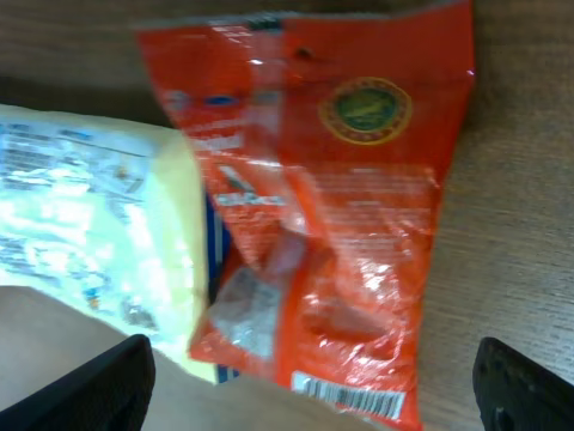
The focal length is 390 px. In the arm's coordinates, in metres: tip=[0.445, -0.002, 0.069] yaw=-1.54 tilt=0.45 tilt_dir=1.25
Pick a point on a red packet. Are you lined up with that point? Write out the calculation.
Red packet: at (334, 205)
Going straight down, the gripper lands at: (361, 288)
Error right in the image ~ -0.010 m
Error up in the image ~ 0.028 m
Image right, in the arm's axes = (cos(yaw), sin(yaw)) = (cos(-1.54), sin(-1.54)) = (0.031, -1.000)
Image up, in the arm's axes = (-sin(yaw), cos(yaw)) = (1.000, 0.031)
Move = error right * image right + error up * image up = -0.010 * (0.031, -1.000) + 0.028 * (1.000, 0.031) = (0.028, 0.011) m
New position = tip + move = (0.445, -0.002) + (0.028, 0.011) = (0.473, 0.009) m
Length of the move = sqrt(0.028**2 + 0.011**2) = 0.030 m
Lined up (within 0.02 m)? 0.030 >= 0.02, so no
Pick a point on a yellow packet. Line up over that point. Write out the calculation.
Yellow packet: at (78, 222)
Going straight down, the gripper lands at: (361, 288)
Error right in the image ~ -0.154 m
Error up in the image ~ 0.001 m
Image right, in the arm's axes = (cos(yaw), sin(yaw)) = (cos(-1.54), sin(-1.54)) = (0.031, -1.000)
Image up, in the arm's axes = (-sin(yaw), cos(yaw)) = (1.000, 0.031)
Move = error right * image right + error up * image up = -0.154 * (0.031, -1.000) + 0.001 * (1.000, 0.031) = (-0.004, 0.154) m
New position = tip + move = (0.445, -0.002) + (-0.004, 0.154) = (0.441, 0.152) m
Length of the move = sqrt((-0.004)**2 + 0.154**2) = 0.154 m
Lined up before the move (within 0.02 m)? 0.154 >= 0.02, so no
